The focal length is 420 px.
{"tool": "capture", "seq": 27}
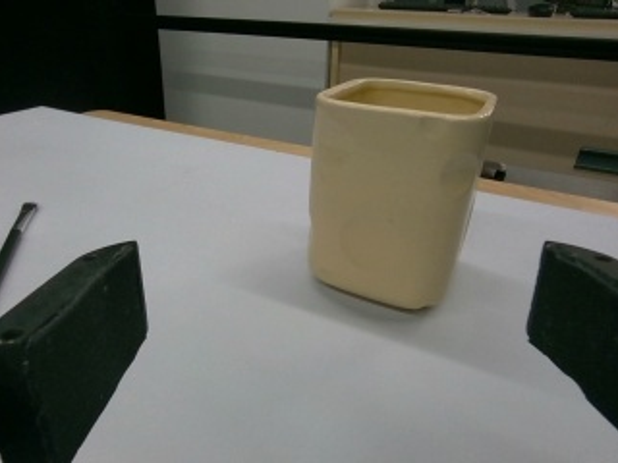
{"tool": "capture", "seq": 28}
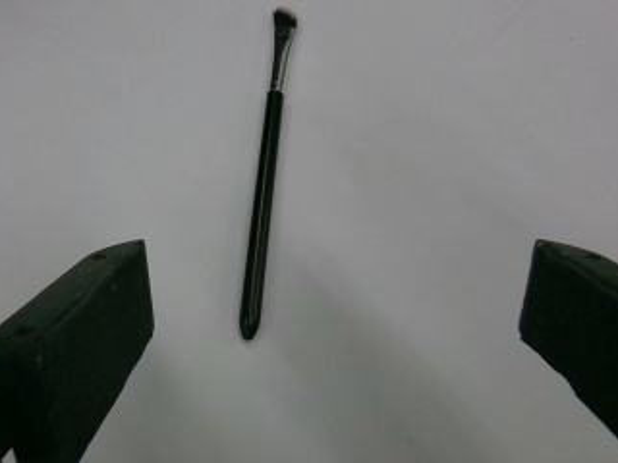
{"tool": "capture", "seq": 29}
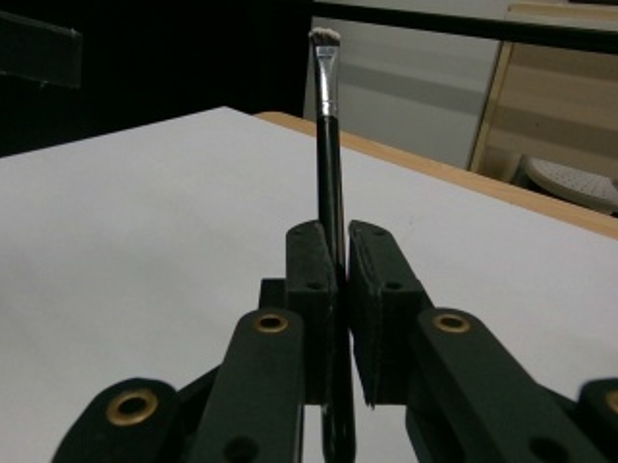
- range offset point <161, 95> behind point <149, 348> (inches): 39
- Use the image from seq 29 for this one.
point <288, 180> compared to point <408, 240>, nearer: point <408, 240>
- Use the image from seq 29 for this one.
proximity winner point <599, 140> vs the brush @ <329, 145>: brush @ <329, 145>
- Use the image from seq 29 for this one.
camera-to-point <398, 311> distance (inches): 3
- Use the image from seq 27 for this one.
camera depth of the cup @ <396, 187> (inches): 8
